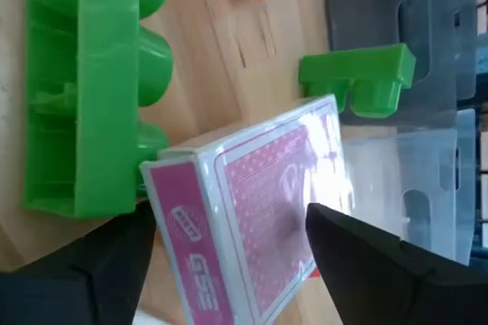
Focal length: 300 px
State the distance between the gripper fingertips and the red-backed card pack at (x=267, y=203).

18 millimetres.

